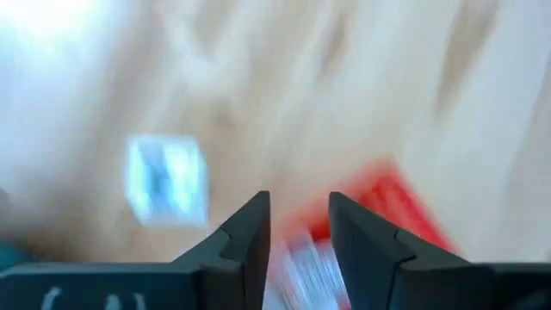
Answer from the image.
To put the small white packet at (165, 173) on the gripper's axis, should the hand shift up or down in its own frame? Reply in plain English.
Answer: Move the gripper down.
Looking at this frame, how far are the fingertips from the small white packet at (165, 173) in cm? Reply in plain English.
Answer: About 14.3 centimeters straight-line.
